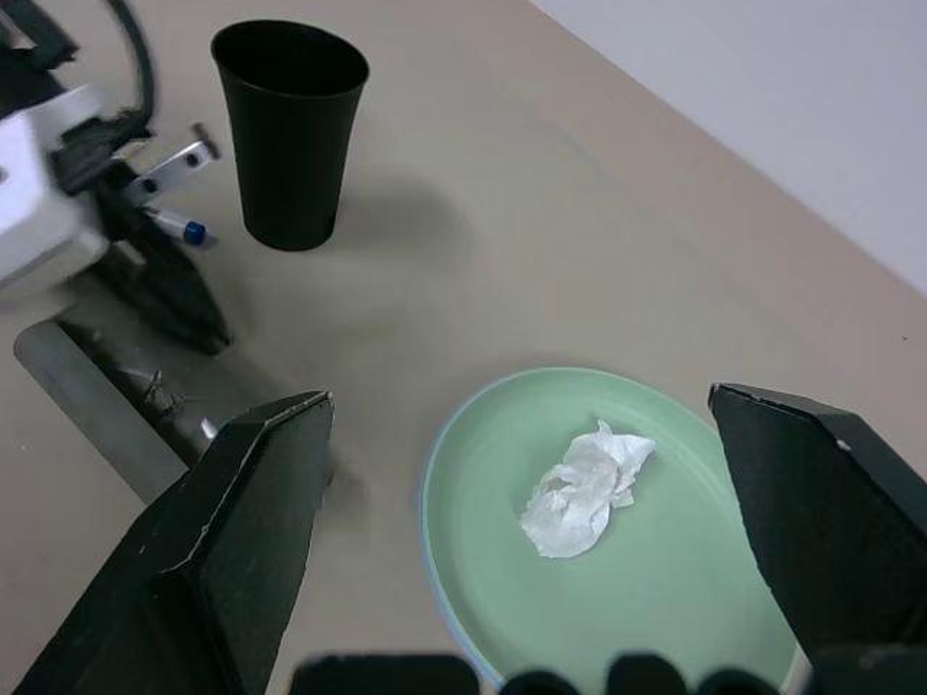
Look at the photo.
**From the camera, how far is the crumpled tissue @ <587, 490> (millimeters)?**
289 mm.

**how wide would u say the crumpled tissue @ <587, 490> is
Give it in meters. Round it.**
Looks like 0.03 m.

